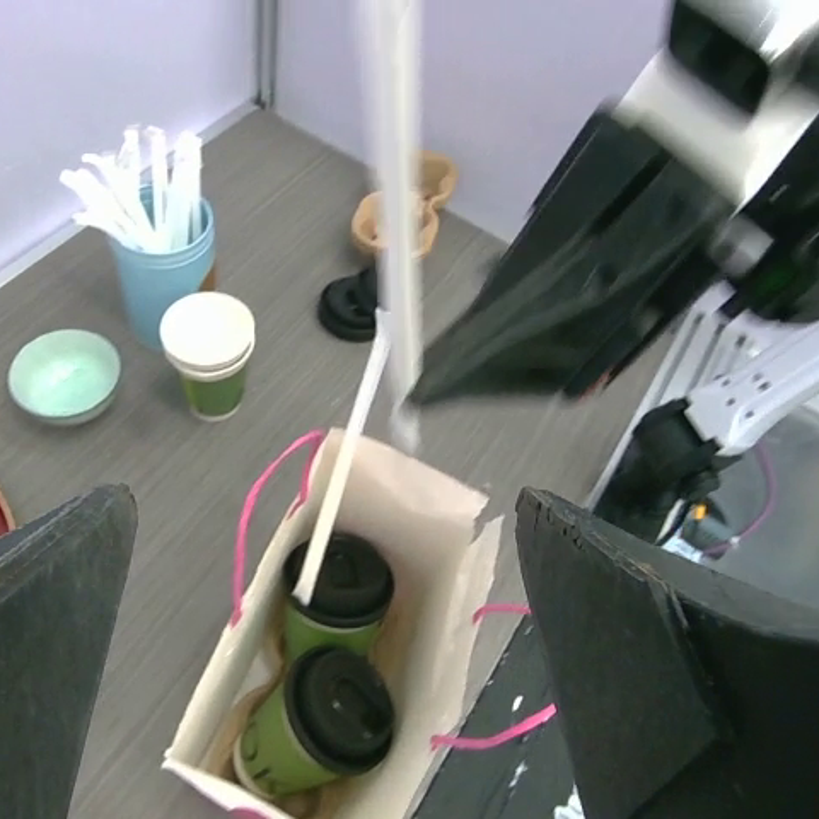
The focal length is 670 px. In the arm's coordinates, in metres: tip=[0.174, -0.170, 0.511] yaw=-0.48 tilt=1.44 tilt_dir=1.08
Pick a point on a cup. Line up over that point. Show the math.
Cup: pixel (323, 729)
Where the gripper would land: (281, 724)
Error right in the picture ≈ 0.027 m
Error up in the picture ≈ -0.004 m
Picture right, in the arm's axes = (cos(yaw), sin(yaw)) = (cos(-0.48), sin(-0.48)) = (0.887, -0.462)
Picture up, in the arm's axes = (-sin(yaw), cos(yaw)) = (0.462, 0.887)
Move = error right × picture right + error up × picture up = 0.027 × (0.887, -0.462) + (-0.004) × (0.462, 0.887) = (0.022, -0.016) m
Target = tip + move = (0.174, -0.170) + (0.022, -0.016) = (0.196, -0.186) m
Length of the move = √(0.022² + (-0.016)²) = 0.027 m
Lined up already (within 0.02 m)? 0.027 ≥ 0.02, so no
